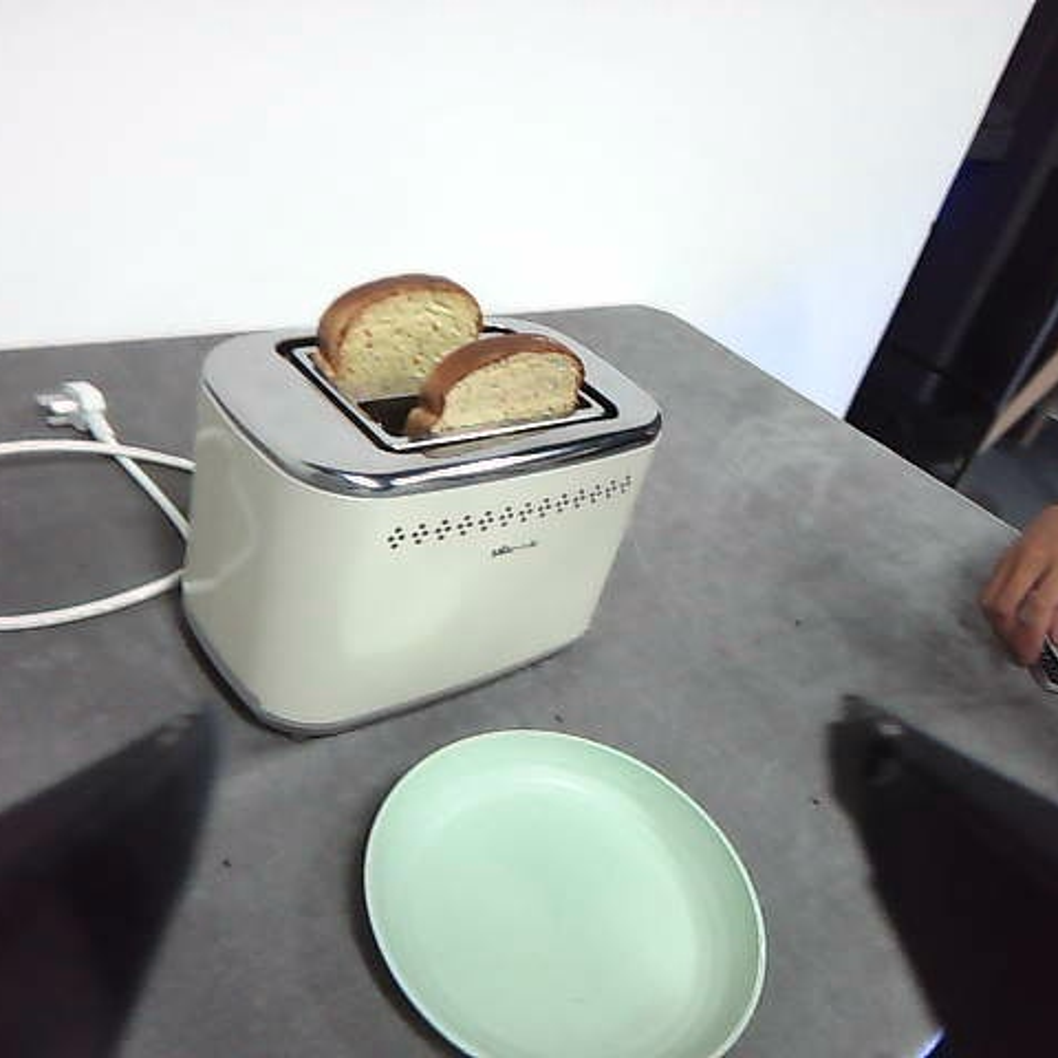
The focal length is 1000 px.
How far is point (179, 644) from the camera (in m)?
0.59
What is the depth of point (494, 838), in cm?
51.9
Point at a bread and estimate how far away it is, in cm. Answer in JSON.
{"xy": [400, 333], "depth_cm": 54.2}
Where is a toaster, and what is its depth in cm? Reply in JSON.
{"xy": [406, 527], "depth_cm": 47.7}
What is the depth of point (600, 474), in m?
0.55
